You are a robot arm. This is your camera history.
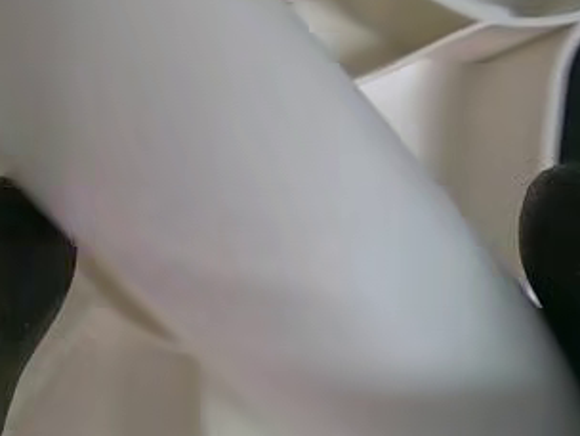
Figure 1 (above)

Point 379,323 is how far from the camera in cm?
7.6 cm
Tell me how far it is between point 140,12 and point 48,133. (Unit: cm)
1.6 cm
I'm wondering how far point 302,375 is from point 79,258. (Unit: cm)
3.5 cm
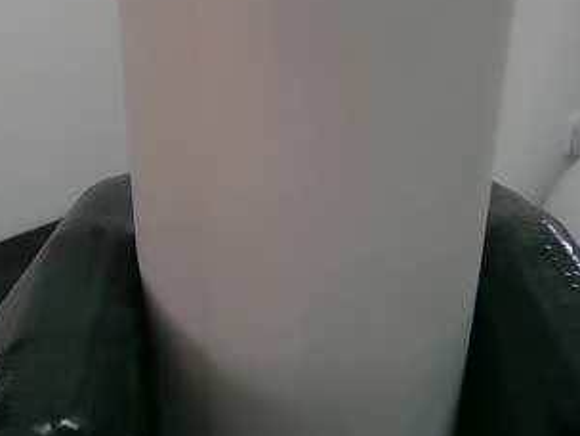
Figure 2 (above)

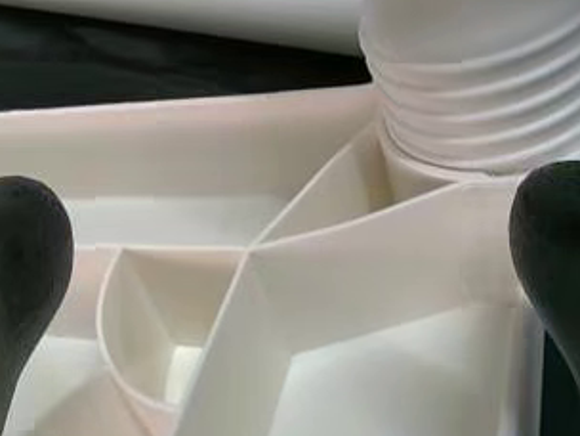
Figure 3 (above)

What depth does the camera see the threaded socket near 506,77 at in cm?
14.0 cm
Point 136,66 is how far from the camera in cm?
32.2 cm
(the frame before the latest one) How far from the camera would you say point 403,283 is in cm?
6.3 cm
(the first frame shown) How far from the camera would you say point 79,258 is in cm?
9.7 cm
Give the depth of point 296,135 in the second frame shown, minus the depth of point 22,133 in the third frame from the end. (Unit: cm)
-2.0 cm
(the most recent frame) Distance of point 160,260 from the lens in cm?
17.0 cm
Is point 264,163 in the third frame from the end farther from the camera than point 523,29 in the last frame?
No
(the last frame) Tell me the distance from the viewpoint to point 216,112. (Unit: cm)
20.1 cm
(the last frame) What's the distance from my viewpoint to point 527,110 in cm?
14.3 cm
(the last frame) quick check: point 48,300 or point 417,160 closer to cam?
Point 48,300
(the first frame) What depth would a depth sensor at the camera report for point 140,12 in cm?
7.0 cm
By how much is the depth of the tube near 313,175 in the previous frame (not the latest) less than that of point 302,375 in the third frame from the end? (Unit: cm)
2.0 cm
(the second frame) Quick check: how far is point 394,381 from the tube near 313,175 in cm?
2.0 cm
